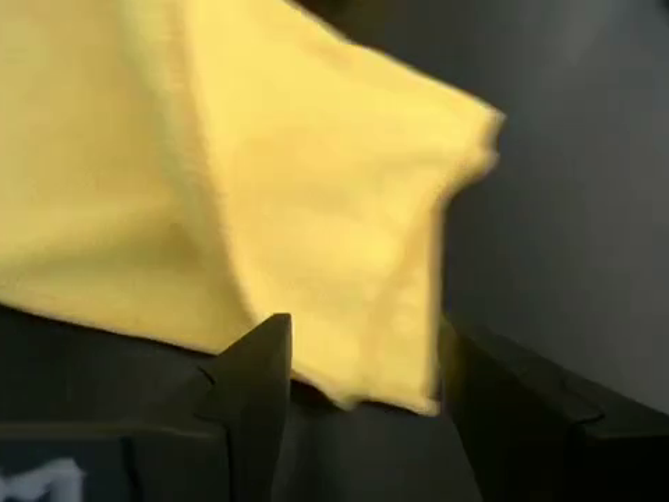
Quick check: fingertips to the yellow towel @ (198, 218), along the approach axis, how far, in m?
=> That'd be 0.049 m.
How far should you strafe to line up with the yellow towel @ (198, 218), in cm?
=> 5.1 cm left, approximately.
